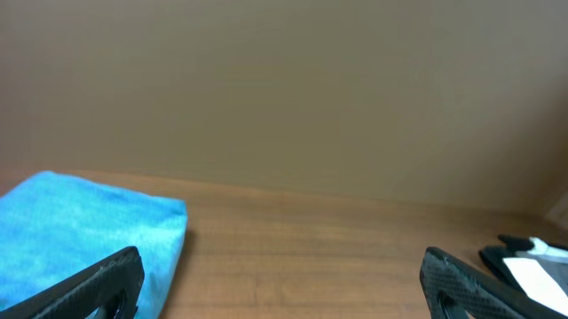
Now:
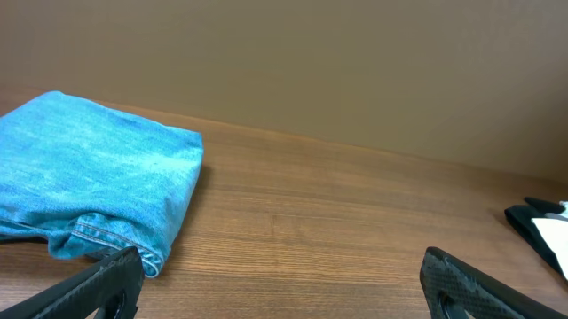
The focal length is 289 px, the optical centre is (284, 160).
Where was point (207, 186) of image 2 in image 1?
[192, 252]
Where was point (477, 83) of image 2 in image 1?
[439, 133]
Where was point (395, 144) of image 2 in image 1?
[372, 192]
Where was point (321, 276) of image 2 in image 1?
out of view
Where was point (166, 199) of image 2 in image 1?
[151, 274]
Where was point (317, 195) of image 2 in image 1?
[298, 252]
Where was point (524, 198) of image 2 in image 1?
[498, 236]
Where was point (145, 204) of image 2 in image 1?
hidden
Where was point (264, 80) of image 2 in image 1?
[245, 142]
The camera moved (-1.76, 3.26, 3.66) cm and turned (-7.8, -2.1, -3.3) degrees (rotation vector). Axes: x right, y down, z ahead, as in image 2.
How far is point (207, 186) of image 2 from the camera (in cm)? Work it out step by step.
In image 1: (192, 252)
Lens distortion: small
Without the rotation = (192, 252) rotated by (7.8, 2.1, 3.3) degrees = (202, 205)
Shift in y = 205 − 186 = 19 px
Pixels from centre = 205 − 160 = 45 px
Depth = (focal length × move down − pixels from centre × move ahead) ÷ shift = (289 × 3.26 − 45 × 3.66) ÷ 19 = (942.14 − 164.7) ÷ 19 = 777.44 ÷ 19 = 40.9 cm
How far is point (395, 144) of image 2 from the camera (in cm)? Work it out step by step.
In image 1: (372, 192)
Lens distortion: small
Without the rotation = (372, 192) rotated by (7.8, 2.1, 3.3) degrees = (382, 158)
Shift in y = 158 − 144 = 14 px
Pixels from centre = 158 − 160 = -2 px
Depth = (focal length × move down − pixels from centre × move ahead) ÷ shift = (289 × 3.26 − (-2) × 3.66) ÷ 14 = (942.14 − (-7.32)) ÷ 14 = 949.46 ÷ 14 = 67.8 cm
